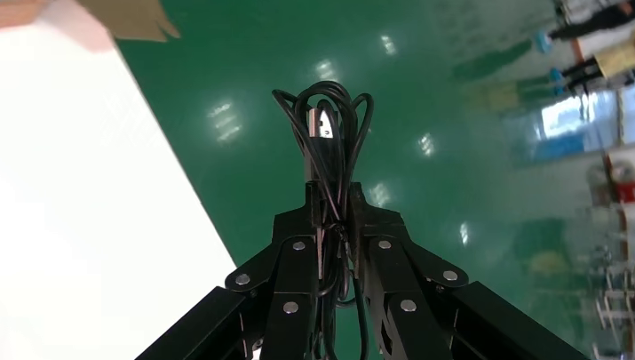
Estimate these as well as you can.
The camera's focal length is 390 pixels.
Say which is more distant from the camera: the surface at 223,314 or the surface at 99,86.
The surface at 99,86
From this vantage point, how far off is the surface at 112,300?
0.358 m
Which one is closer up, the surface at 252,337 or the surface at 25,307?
The surface at 252,337
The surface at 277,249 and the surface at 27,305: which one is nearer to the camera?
The surface at 277,249
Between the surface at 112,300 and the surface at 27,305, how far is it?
0.067 m
